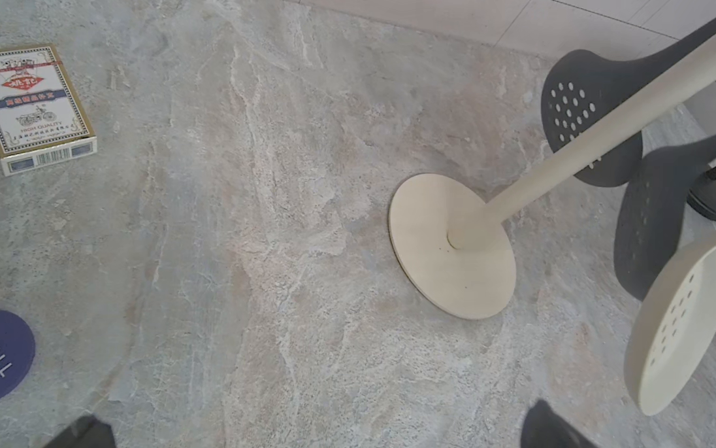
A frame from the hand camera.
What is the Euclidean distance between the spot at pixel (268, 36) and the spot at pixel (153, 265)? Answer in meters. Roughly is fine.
0.26 meters
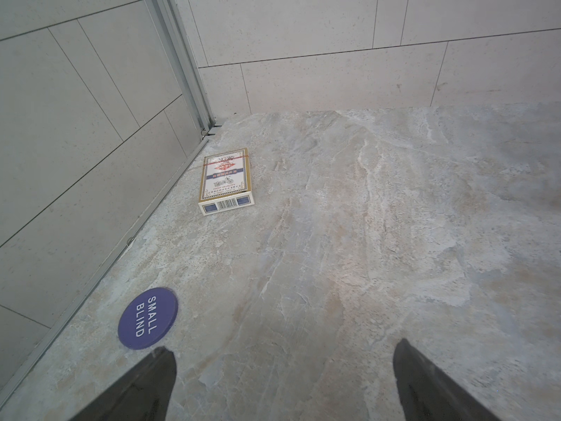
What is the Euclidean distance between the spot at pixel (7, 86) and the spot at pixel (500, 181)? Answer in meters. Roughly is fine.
0.46 meters
